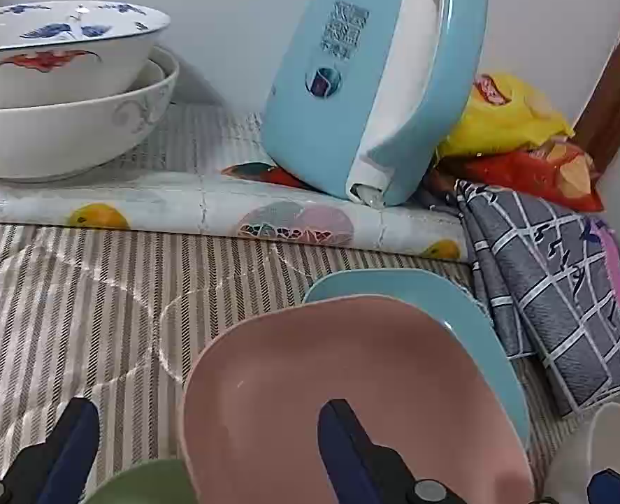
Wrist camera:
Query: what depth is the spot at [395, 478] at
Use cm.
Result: 8.1 cm
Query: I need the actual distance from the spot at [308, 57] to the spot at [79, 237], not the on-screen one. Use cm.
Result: 20.1 cm
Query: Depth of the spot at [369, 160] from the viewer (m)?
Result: 0.296 m
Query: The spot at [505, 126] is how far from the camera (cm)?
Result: 38.7 cm
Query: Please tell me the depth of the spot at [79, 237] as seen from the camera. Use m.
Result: 0.231 m
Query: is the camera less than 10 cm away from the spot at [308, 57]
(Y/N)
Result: N
